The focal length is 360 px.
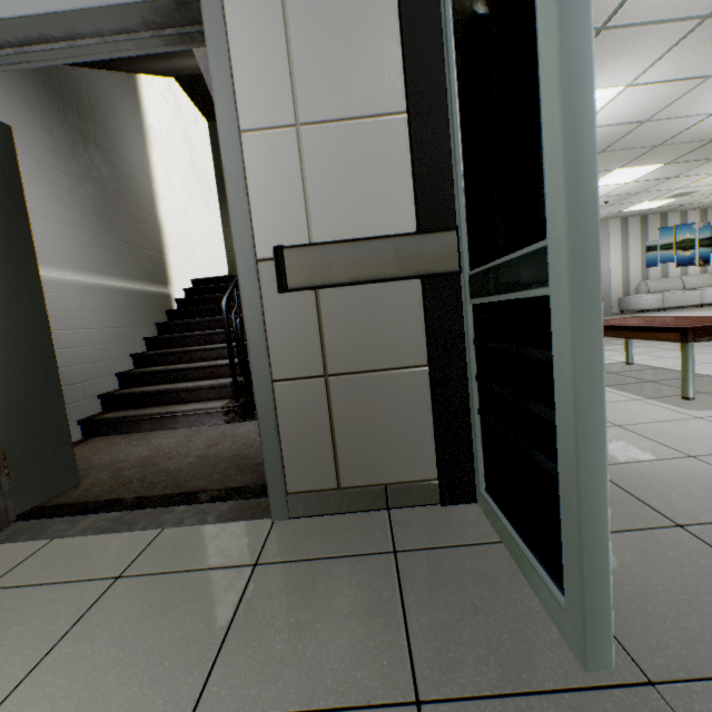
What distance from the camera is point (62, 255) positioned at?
3.29m

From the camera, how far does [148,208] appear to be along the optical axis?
4.79 meters

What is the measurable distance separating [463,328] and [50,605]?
175 cm

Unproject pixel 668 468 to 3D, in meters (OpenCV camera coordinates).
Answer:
(1.44, 0.52, 1.64)

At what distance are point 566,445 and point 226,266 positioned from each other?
7.72 meters

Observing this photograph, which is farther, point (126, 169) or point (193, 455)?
point (126, 169)

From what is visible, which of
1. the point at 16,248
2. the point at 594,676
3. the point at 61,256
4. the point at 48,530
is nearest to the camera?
the point at 594,676

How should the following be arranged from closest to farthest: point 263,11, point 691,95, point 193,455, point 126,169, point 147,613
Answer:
1. point 147,613
2. point 263,11
3. point 193,455
4. point 126,169
5. point 691,95

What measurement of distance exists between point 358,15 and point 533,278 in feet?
4.21

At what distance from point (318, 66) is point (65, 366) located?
3292 mm

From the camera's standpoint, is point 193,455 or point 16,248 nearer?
point 16,248

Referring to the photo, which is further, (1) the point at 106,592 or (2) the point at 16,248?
(2) the point at 16,248

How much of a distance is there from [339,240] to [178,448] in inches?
84.7

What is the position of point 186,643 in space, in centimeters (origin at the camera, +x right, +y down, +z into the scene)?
(-47, 79, 98)

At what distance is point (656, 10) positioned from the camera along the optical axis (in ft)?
10.5

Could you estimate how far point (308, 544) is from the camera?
1.36 m

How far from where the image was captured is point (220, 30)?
1345 mm

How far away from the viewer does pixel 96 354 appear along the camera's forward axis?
3.58m

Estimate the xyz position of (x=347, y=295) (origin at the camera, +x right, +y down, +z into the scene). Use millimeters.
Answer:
(-34, -250, 1470)

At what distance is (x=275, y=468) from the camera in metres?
1.52

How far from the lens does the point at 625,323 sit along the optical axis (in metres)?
3.26

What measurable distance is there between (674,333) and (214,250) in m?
6.92

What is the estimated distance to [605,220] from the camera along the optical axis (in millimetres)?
12156
